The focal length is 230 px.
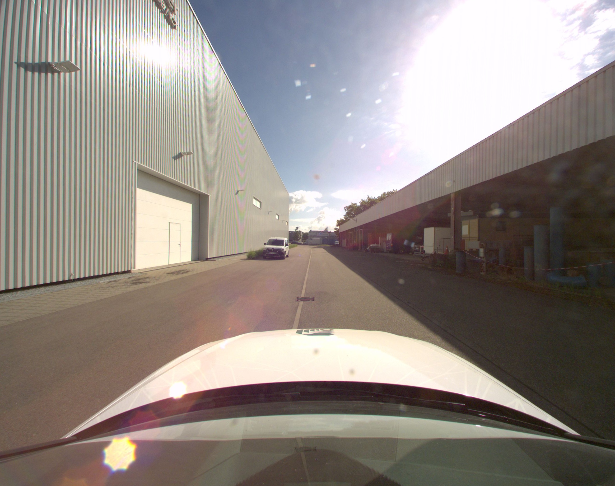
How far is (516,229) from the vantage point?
41.7ft

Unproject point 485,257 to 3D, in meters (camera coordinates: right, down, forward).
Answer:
(7.24, 0.65, 9.57)

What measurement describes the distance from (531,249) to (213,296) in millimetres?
10524

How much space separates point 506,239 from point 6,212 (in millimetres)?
19336

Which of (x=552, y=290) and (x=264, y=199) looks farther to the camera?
(x=264, y=199)

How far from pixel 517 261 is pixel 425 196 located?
261 inches

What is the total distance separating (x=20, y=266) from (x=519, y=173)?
68.1ft

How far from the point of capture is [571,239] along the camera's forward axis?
10.4 meters

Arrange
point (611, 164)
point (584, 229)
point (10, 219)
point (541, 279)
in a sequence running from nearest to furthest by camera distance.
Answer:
point (10, 219) → point (541, 279) → point (611, 164) → point (584, 229)

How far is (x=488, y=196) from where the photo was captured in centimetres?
1850

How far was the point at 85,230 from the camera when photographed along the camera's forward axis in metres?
7.19

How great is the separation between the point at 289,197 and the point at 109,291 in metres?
59.6

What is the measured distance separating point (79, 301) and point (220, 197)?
43.5 feet

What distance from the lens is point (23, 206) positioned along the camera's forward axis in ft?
18.6

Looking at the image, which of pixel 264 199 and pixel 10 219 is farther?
pixel 264 199

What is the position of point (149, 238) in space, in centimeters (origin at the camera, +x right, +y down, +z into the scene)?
(-772, -13, 1091)

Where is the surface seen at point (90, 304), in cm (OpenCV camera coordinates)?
(-484, 135, 504)

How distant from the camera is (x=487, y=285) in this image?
7.27 meters

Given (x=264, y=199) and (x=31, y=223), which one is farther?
(x=264, y=199)

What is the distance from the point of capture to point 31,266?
5.83m

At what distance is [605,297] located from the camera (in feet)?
18.1

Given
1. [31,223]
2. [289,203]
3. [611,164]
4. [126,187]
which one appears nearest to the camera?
[31,223]

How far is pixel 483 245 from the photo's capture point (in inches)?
377
